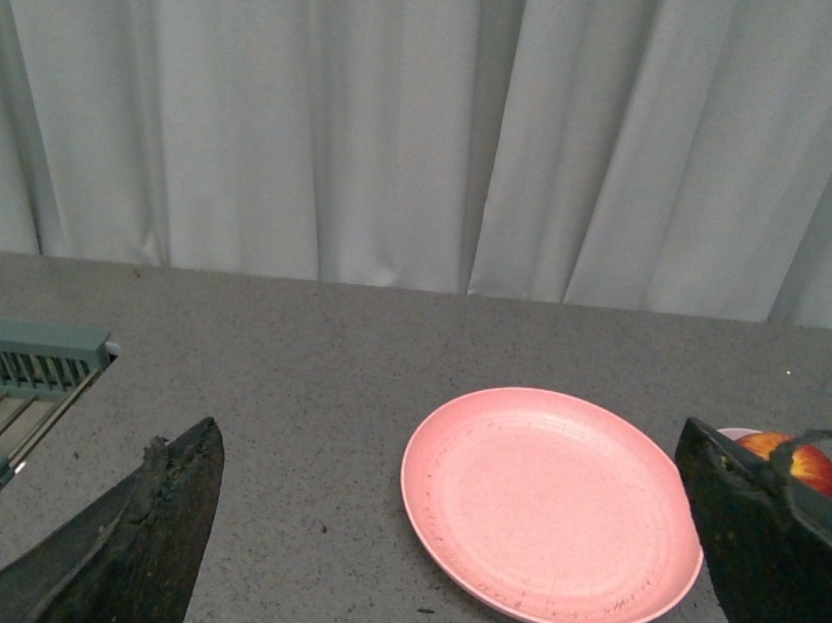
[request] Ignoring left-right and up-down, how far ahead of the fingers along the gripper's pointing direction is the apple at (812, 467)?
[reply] 21.4 centimeters.
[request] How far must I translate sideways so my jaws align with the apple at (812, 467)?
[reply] 29.6 centimeters right.
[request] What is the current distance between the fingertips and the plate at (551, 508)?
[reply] 36.6 centimeters.
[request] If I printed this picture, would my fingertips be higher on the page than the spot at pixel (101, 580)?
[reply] Yes.
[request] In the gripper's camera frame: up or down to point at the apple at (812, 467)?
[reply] Down.
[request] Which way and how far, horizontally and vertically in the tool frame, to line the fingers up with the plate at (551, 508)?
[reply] 11.4 centimeters right, 26.6 centimeters down.
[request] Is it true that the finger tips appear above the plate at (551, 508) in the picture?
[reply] Yes.
